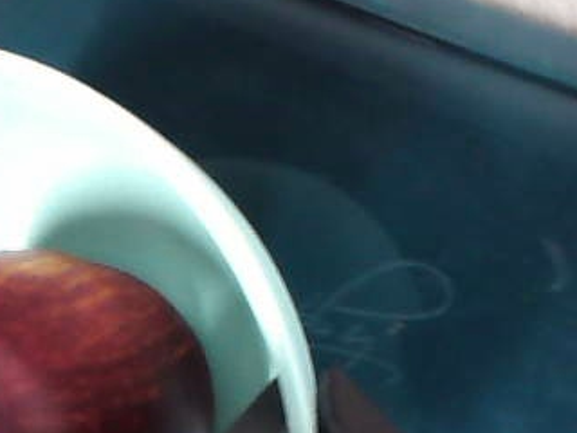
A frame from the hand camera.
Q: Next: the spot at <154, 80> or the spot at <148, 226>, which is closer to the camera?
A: the spot at <148, 226>
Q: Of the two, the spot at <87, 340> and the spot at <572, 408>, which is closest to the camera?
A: the spot at <87, 340>
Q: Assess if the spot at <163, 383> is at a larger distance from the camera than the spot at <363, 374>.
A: no
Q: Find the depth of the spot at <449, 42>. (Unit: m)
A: 0.176 m
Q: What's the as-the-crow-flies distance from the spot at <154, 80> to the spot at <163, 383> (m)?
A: 0.087 m
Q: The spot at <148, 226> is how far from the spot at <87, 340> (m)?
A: 0.033 m
